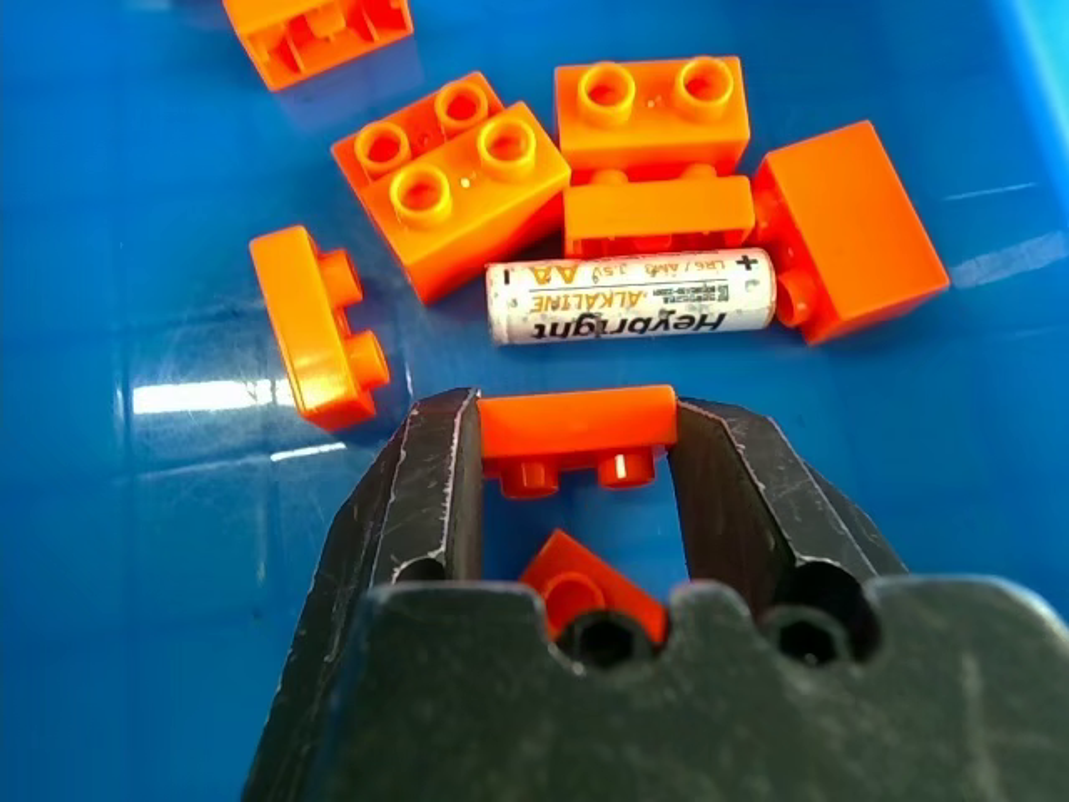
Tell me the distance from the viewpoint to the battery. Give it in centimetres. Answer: Approximately 10.3 cm.
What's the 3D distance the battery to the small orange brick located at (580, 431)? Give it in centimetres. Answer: Approximately 2.3 cm.
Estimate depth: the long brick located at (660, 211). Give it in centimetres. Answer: Approximately 10.4 cm.
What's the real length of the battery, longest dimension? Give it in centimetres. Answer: Approximately 4.6 cm.
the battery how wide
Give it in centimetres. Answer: Approximately 1.2 cm.
